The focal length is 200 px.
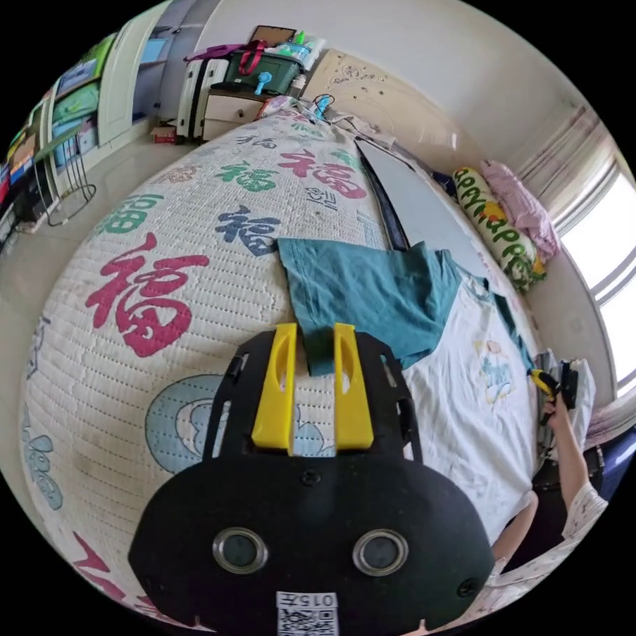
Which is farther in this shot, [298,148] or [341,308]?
[298,148]

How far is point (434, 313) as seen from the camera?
0.858 feet

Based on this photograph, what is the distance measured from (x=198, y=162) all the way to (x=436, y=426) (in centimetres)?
58.8

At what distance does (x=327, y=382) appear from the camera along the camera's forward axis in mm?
188

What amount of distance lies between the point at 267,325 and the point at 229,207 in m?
0.191

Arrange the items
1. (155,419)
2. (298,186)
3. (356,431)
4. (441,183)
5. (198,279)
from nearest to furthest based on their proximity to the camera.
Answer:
(356,431) < (155,419) < (198,279) < (298,186) < (441,183)

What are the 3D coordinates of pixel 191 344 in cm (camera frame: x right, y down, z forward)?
(-11.0, 2.3, 15.2)

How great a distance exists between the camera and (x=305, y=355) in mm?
190

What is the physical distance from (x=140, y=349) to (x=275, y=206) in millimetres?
264

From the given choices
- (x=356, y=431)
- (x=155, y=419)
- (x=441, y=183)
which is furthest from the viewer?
(x=441, y=183)

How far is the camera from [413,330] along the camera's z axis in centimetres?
23.4

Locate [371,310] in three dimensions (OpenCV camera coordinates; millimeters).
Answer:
(63, -8, 229)

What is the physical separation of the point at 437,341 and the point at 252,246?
0.891 ft

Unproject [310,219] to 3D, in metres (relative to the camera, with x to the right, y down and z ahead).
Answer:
(-0.011, -0.157, 0.294)

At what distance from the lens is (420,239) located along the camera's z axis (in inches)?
15.53

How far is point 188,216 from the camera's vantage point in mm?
208

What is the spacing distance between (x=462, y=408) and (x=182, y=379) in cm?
33.7

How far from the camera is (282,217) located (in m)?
0.273

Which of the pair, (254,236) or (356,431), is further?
(254,236)

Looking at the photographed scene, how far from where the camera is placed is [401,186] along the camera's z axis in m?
0.600

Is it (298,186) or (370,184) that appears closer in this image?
(298,186)

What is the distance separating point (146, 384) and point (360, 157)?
3.059 feet

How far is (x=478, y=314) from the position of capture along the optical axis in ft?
1.175
